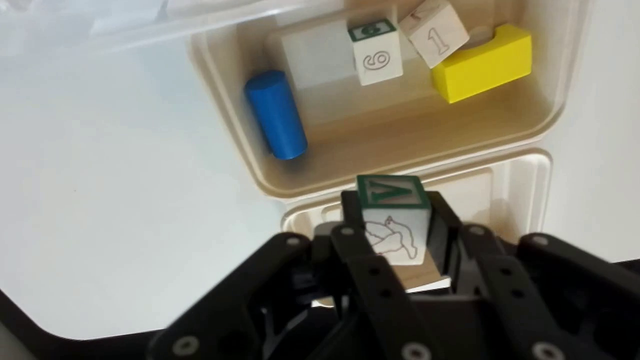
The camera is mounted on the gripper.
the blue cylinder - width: 0.03 metres
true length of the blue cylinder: 0.06 metres
